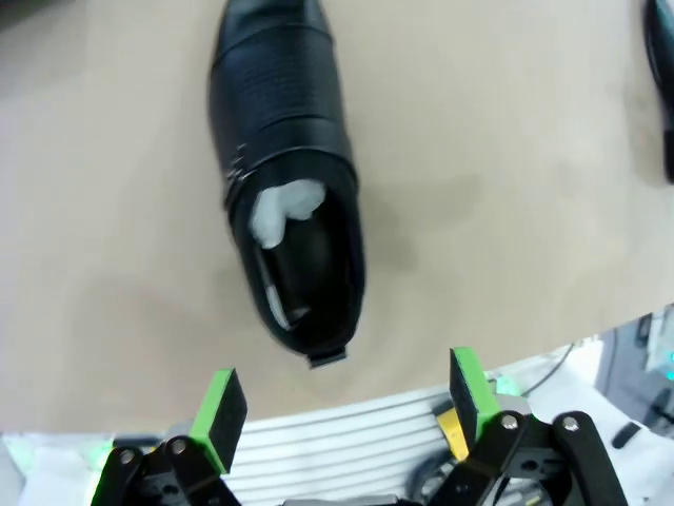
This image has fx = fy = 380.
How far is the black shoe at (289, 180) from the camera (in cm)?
20.8
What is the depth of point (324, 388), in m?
0.329
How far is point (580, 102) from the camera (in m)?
0.309
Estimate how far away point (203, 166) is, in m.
0.263
